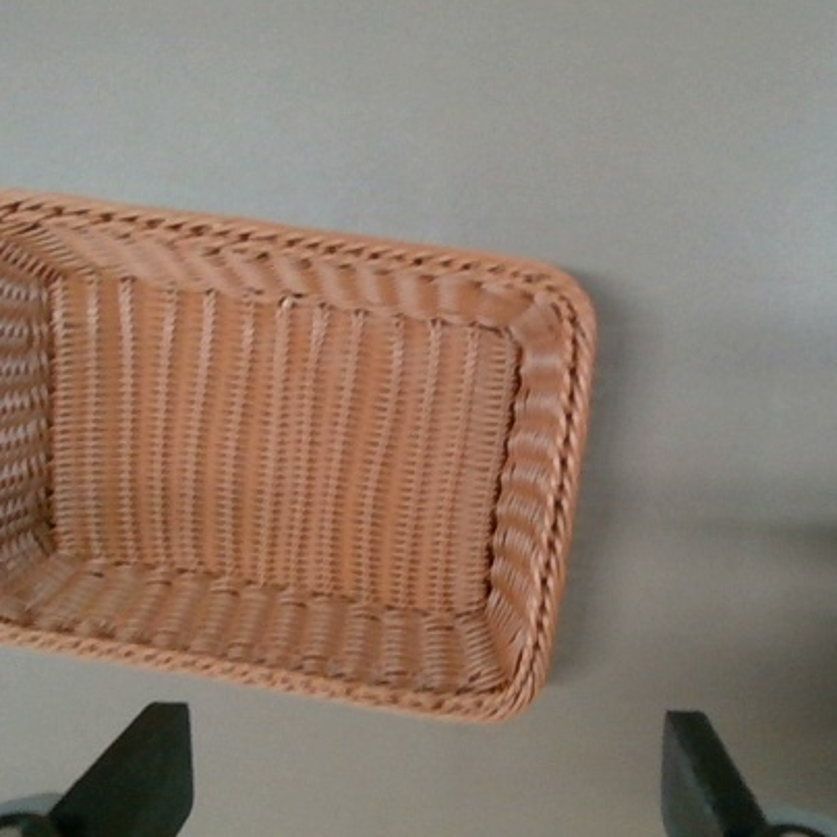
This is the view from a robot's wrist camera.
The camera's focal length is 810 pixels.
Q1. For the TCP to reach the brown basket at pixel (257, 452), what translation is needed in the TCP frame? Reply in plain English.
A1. Looks like 12 cm to the left, 3 cm up and 31 cm forward.

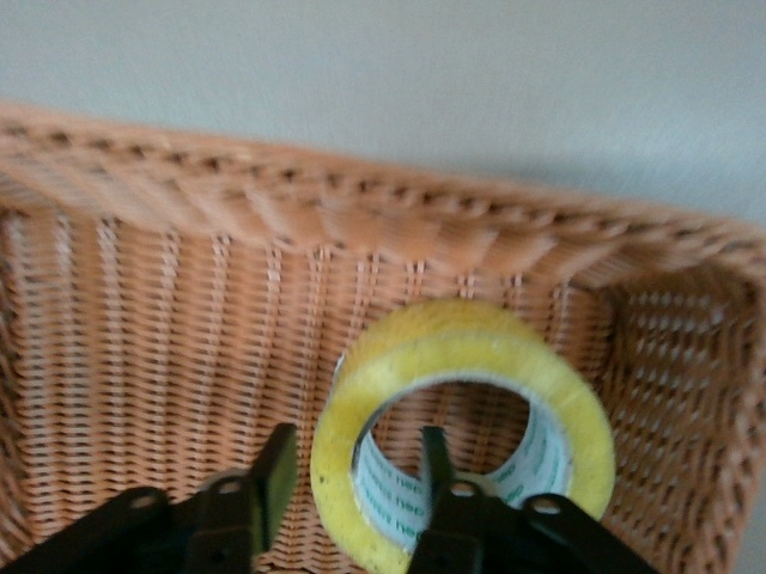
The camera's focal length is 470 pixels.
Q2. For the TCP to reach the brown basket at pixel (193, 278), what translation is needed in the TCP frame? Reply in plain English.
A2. Looks like 8 cm to the left, 6 cm up and 5 cm forward.

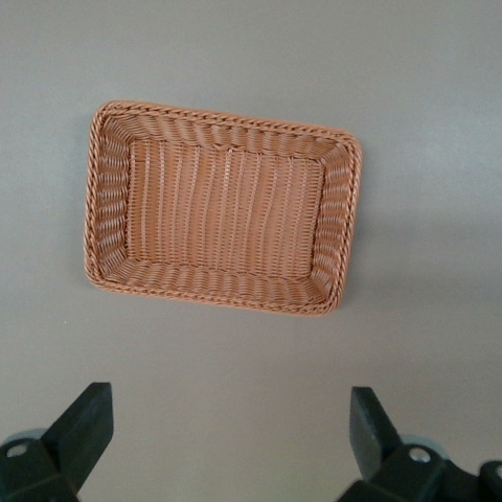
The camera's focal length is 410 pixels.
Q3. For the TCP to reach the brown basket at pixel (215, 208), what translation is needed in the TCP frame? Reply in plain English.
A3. Looks like 5 cm to the left, 9 cm up and 42 cm forward.

